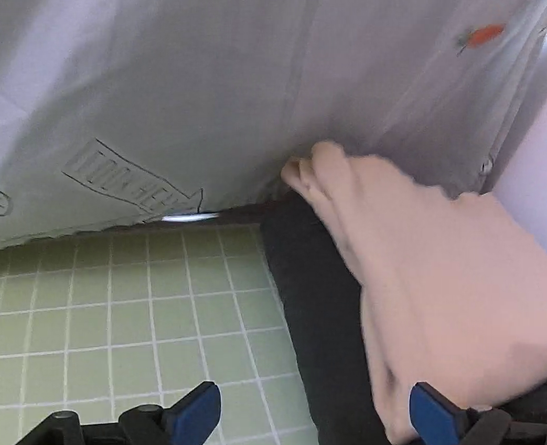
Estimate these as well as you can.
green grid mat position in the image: (x=80, y=324)
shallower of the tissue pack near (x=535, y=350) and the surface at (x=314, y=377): not in the image
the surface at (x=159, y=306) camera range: 33.3 centimeters
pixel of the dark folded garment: (x=321, y=324)
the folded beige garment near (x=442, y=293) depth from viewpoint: 24.1 centimeters
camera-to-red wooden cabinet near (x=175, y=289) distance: not in the image
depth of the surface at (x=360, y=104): 32.8 centimeters
